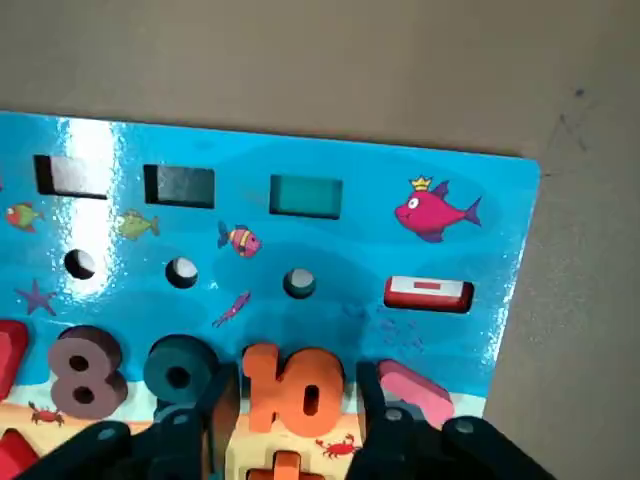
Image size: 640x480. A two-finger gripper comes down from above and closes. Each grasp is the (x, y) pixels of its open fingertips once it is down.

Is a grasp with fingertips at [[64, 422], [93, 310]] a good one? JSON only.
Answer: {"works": true}

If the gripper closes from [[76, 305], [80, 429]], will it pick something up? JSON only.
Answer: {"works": true}

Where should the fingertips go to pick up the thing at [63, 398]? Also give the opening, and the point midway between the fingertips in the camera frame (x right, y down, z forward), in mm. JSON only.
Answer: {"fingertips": [[17, 297], [155, 440]], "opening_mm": 87, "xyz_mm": [-102, 58, 169]}

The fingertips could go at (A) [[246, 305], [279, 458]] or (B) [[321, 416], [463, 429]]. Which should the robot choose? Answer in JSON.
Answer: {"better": "A", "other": "finger_hits_object"}

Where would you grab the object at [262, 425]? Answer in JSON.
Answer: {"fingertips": [[225, 385], [371, 389]]}

